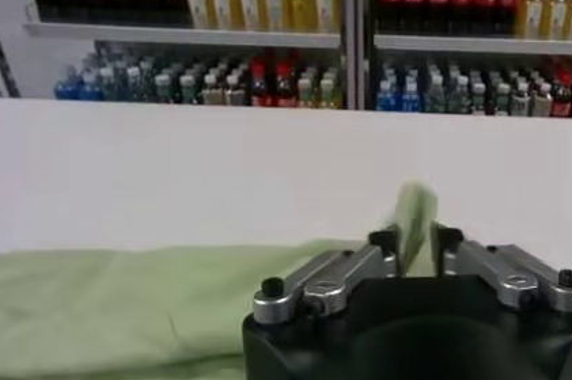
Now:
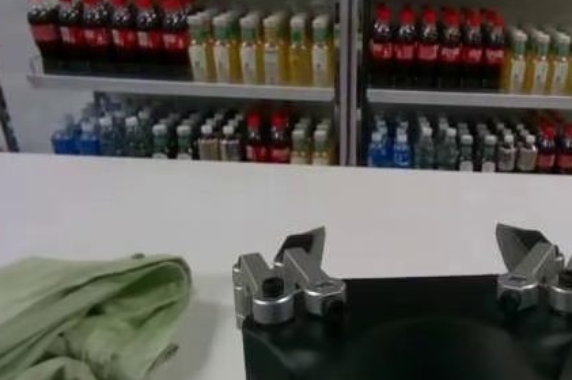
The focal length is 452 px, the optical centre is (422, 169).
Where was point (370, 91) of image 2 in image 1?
[377, 37]
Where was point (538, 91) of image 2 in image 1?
[555, 36]
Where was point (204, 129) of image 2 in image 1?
[208, 79]
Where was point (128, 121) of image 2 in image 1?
[130, 71]
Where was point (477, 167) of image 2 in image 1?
[490, 113]
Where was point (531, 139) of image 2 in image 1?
[546, 87]
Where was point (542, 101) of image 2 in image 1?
[559, 46]
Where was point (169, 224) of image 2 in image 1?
[163, 169]
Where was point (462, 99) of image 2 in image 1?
[474, 45]
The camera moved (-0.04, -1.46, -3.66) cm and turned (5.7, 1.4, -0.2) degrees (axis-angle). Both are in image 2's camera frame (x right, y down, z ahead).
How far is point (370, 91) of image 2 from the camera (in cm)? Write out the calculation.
Same point in image 1: (377, 37)
Lens distortion: small
Without the rotation = (377, 37) rotated by (-5.7, -1.4, 0.2) degrees = (367, 84)
Parallax in y = 84 - 91 = -7 px, too small to triangulate
Depth ≈ 138.7 cm
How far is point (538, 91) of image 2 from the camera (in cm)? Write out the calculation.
Same point in image 1: (555, 36)
Lens distortion: small
Without the rotation = (555, 36) rotated by (-5.7, -1.4, 0.2) degrees = (540, 85)
Parallax in y = 85 - 91 = -6 px, too small to triangulate
Depth ≈ 147.3 cm
